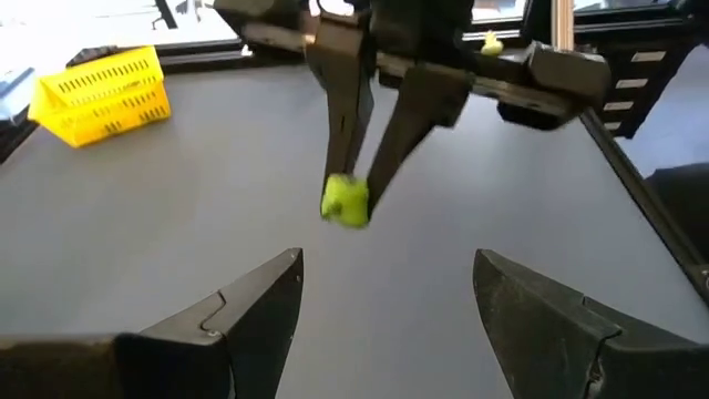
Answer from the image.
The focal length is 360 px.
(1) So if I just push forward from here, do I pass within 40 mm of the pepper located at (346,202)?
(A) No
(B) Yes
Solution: B
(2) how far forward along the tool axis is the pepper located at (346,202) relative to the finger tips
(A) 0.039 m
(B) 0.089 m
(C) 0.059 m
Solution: C
